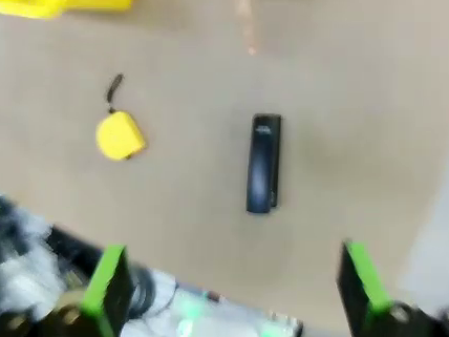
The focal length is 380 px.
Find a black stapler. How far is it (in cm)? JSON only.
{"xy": [261, 164], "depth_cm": 42.7}
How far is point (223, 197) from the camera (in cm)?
49.3
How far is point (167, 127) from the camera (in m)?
0.501
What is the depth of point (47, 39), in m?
0.536
